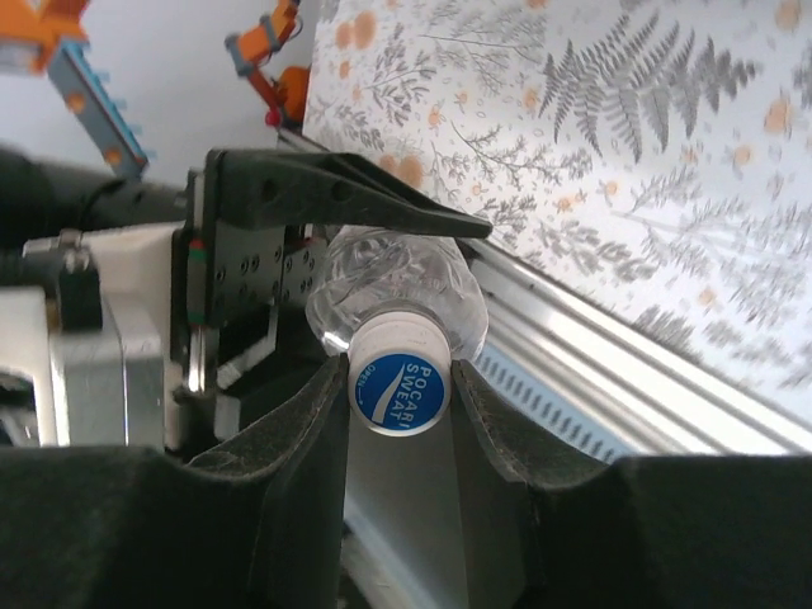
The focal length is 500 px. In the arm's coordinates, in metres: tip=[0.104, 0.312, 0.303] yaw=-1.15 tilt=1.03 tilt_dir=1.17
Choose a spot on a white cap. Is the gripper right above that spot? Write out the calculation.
White cap: at (399, 354)
Spot straight below the gripper: (725, 277)
Gap right in the image ≈ 0.011 m (as if seen from straight overhead; perspective puts the point's pixel left of the landing spot)
Gap up in the image ≈ 0.008 m (as if seen from straight overhead; perspective puts the point's pixel below the landing spot)
Image right, in the arm's axes = (cos(yaw), sin(yaw)) = (cos(-1.15), sin(-1.15)) = (0.408, -0.913)
Image up, in the arm's axes = (-sin(yaw), cos(yaw)) = (0.913, 0.408)
Move = gap right × image right + gap up × image up = 0.011 × (0.408, -0.913) + 0.008 × (0.913, 0.408) = (0.012, -0.007) m
Target = tip + move = (0.104, 0.312) + (0.012, -0.007) = (0.116, 0.305) m
Length of the move = √(0.012² + (-0.007)²) = 0.014 m
Lined up (within 0.02 m)? 0.014 < 0.02, so yes
